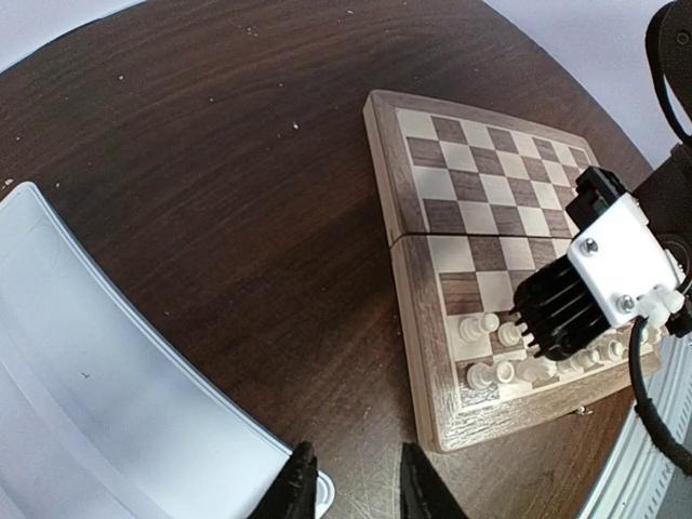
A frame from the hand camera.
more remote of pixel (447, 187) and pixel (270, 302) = pixel (447, 187)
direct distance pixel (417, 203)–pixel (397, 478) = 188mm
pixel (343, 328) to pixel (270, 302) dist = 50mm
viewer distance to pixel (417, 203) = 255mm
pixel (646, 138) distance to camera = 468mm
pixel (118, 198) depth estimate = 221mm
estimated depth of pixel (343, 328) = 234mm
